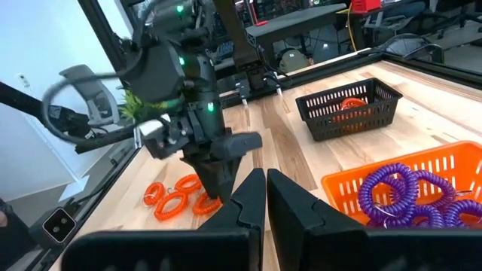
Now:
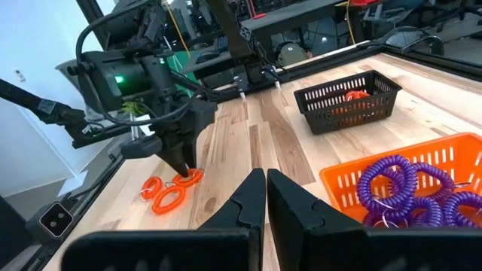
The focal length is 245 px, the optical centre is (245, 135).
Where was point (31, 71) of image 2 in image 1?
[35, 76]
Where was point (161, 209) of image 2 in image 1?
[163, 215]
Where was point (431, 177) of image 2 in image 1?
[432, 185]
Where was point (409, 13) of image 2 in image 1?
[409, 20]
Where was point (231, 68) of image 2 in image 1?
[233, 75]
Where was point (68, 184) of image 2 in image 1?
[70, 189]
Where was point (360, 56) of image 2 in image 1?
[361, 63]
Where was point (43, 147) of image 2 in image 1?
[45, 152]
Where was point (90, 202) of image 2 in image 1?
[93, 208]
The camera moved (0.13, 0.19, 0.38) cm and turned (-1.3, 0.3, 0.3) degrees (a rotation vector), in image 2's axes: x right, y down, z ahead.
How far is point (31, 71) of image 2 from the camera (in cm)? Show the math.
Match in image 1: (35, 76)
Lens distortion: small
With the camera's turn undone = (35, 76) rotated by (1.3, -0.3, -0.3) degrees = (31, 71)
Parallax in x = 31 − 31 = 0 px, too small to triangulate
Depth ≈ 265.6 cm
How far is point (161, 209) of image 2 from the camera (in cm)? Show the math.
Match in image 1: (163, 215)
Lens distortion: small
With the camera's turn undone = (163, 215) rotated by (1.3, -0.3, -0.3) degrees = (163, 209)
Parallax in x = 163 − 161 = 2 px, too small to triangulate
Depth ≈ 37.2 cm
